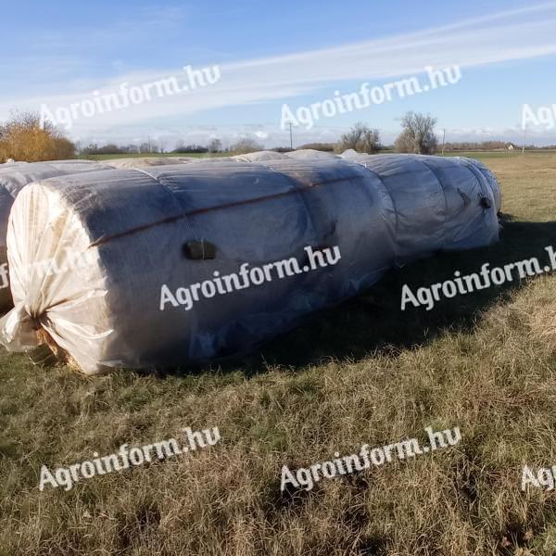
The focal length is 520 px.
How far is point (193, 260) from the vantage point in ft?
16.9

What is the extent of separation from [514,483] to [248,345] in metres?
3.01

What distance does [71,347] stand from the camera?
5.00m

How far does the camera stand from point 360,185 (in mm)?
7539

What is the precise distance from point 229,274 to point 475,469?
307 cm

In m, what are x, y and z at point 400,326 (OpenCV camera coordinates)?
(1.37, 0.54, 5.84)

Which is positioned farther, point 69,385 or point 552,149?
point 552,149

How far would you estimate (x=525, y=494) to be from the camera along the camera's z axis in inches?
124

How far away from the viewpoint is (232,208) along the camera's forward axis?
570 cm

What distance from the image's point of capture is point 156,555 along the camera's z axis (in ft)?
9.24

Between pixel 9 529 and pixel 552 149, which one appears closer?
pixel 9 529

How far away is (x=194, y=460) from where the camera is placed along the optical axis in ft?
11.3

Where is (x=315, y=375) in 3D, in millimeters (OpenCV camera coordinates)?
(333, 866, 4641)

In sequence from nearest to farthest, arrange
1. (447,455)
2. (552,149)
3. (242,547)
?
(242,547)
(447,455)
(552,149)

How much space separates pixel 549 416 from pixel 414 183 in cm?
570

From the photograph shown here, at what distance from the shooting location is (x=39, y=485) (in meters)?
3.44

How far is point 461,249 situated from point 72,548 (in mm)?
8257

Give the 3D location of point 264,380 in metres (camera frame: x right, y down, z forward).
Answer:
(-0.12, 0.91, 4.64)

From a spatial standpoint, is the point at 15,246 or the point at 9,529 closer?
the point at 9,529

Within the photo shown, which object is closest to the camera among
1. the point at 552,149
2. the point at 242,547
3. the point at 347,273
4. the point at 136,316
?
the point at 242,547

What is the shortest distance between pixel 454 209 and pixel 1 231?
739 centimetres

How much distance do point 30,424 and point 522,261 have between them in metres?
7.61

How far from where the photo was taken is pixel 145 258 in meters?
4.78
